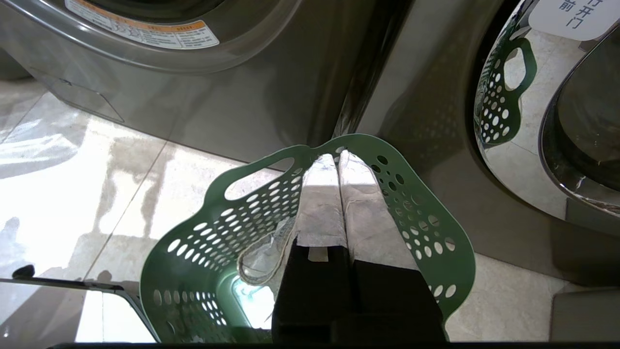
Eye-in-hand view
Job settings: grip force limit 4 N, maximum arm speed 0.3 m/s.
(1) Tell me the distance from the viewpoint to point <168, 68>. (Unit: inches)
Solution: In this image, the depth of point <168, 68> is roughly 19.0 in.
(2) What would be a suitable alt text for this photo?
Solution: A gripper reaches into a green laundry basket on a tiled floor beside front-loading machines.
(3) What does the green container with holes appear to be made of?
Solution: It appears to be made of plastic.
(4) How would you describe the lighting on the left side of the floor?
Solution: Bright, with strong shadows
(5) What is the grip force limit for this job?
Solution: The grip force limit is 4 N.
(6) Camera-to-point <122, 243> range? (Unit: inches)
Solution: The photo places point <122, 243> at a depth of 26.0 in.
